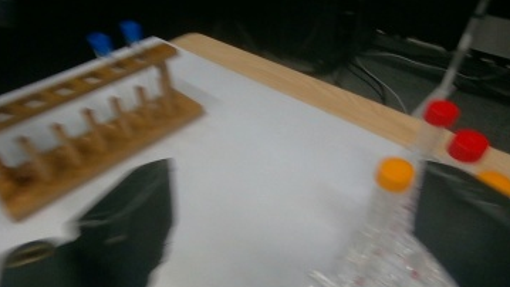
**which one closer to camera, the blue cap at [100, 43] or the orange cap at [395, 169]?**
orange cap

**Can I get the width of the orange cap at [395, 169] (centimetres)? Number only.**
1.9

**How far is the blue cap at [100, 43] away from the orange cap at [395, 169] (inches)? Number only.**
12.2

